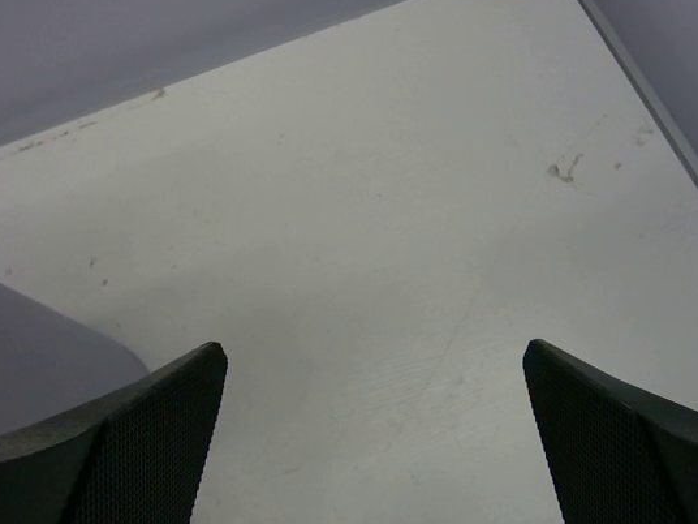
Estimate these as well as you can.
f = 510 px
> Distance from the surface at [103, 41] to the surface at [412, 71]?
321 mm
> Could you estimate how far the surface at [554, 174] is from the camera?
452 mm
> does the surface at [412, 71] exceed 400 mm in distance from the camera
yes
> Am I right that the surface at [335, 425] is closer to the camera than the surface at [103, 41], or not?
yes
